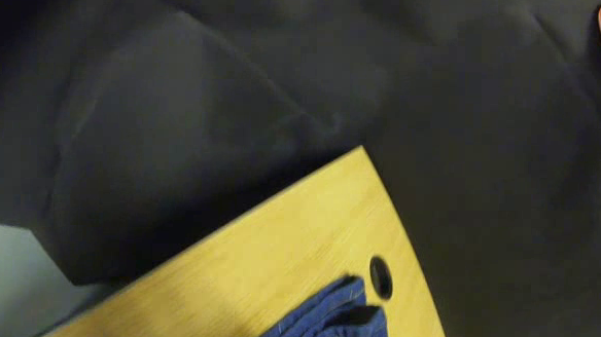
At what distance from the camera does the point at <118, 111> appear?

Roughly 0.29 m.

For this photo, is the point at <197, 2> or the point at <182, 101> closer to the camera?

The point at <197, 2>.

Of the two, the point at <77, 36> and the point at <180, 166>, which one is farther back?

The point at <180, 166>.

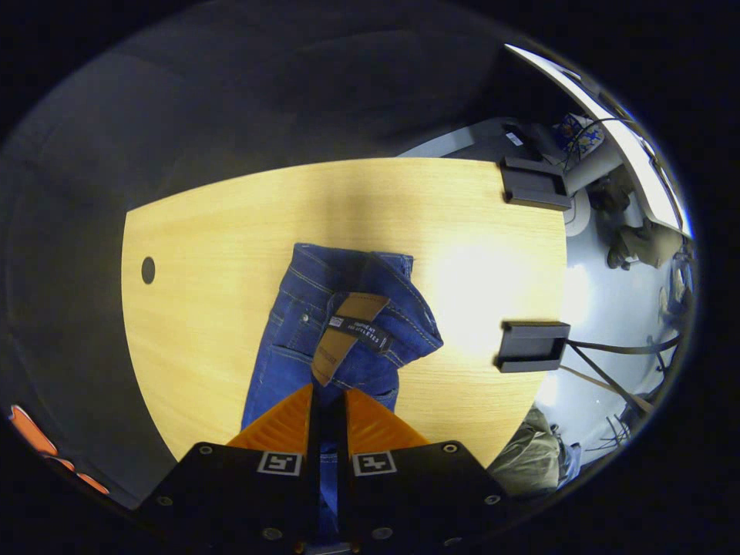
At what distance from the camera does the point at <480, 399> appear?

Roughly 0.18 m.

For this photo, is the point at <165, 277> or the point at <455, 416> closer to the camera?

The point at <455, 416>.

Of the two, the point at <486, 248> and the point at <282, 320>, which one is farther back?

The point at <282, 320>.

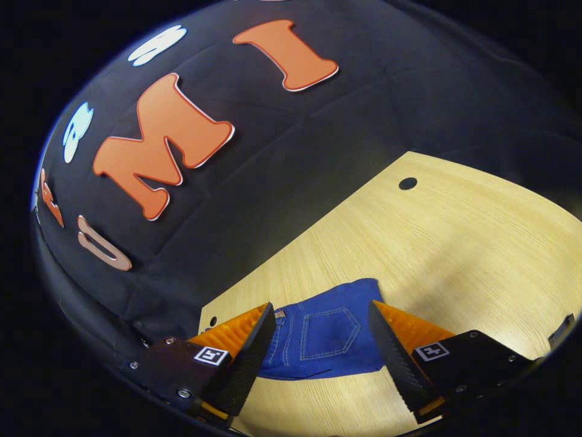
At what distance from the camera does the point at <174, 328> appear?

Roughly 0.70 m.

For this photo, is the point at <172, 118> or the point at <257, 183> closer to the camera?

The point at <172, 118>.

Of the two, the point at <193, 150> and the point at <202, 206>, which one is farther back?

The point at <202, 206>.

